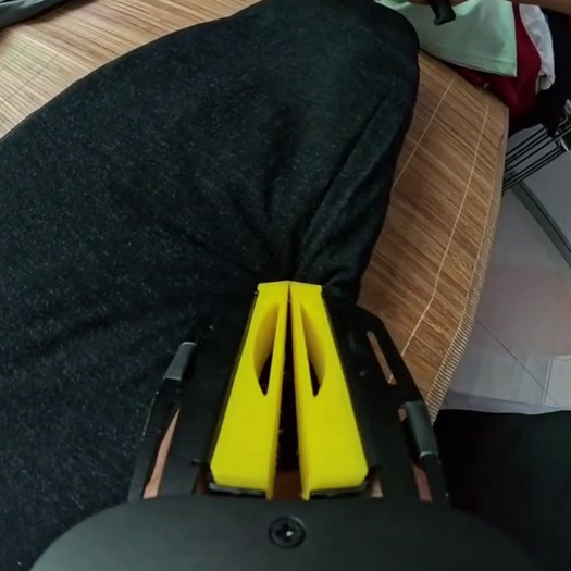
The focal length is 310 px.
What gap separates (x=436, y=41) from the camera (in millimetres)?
364

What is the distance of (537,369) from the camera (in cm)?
118.9

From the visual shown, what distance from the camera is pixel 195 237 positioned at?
0.179 m

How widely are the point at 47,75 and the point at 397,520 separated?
1.299 feet

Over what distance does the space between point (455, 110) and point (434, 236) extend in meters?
0.248

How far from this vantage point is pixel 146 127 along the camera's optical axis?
0.188m

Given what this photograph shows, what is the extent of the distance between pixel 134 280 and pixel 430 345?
0.218 m

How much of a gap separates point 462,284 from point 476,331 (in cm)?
103.2

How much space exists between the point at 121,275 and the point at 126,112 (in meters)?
0.127

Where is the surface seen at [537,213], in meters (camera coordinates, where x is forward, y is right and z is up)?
(1.461, 1.531, 0.445)

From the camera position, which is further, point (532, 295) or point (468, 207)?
point (532, 295)

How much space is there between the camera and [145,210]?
0.175 meters

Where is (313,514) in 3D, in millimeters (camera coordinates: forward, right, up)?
(48, 5, -43)

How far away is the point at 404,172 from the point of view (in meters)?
0.278

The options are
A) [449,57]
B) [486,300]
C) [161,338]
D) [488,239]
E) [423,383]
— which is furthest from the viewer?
[486,300]

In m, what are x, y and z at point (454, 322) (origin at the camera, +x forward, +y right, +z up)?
(0.240, 0.145, -0.031)

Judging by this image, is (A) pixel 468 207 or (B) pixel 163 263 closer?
(B) pixel 163 263

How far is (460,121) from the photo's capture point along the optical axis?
1.153ft

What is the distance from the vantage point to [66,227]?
0.521ft

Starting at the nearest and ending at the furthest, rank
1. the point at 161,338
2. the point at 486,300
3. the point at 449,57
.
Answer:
the point at 161,338 < the point at 449,57 < the point at 486,300

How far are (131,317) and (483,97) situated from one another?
613 mm

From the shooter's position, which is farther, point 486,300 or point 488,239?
point 486,300

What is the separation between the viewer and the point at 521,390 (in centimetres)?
110.8
